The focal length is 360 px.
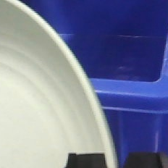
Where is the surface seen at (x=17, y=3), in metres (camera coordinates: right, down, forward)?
(-0.029, -0.035, 0.162)

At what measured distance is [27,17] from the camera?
0.532ft

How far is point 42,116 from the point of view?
0.564 ft

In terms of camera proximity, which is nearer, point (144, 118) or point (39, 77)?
point (39, 77)

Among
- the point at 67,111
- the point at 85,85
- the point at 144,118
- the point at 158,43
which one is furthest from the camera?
the point at 158,43

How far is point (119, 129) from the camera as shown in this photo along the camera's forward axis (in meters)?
0.262

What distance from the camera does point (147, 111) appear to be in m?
0.238

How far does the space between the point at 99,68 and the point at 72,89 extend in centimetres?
49.7

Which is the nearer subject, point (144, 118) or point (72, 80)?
point (72, 80)

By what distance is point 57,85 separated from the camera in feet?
0.541

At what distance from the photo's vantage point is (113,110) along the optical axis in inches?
9.71

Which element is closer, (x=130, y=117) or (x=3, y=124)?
(x=3, y=124)

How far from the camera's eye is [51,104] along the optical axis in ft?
0.554

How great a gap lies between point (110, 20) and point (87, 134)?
0.612 meters

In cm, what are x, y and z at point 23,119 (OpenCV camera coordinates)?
(-2.9, 1.7, 17.7)

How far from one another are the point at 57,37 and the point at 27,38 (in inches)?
0.98

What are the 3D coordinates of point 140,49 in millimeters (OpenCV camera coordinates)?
(112, -68, 699)

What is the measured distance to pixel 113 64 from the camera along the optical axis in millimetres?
655

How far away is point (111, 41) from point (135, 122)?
1.646 ft

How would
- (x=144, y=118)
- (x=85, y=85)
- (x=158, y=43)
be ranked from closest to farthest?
(x=85, y=85), (x=144, y=118), (x=158, y=43)

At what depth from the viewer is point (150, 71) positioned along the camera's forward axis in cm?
62.6

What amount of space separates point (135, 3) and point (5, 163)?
578 millimetres
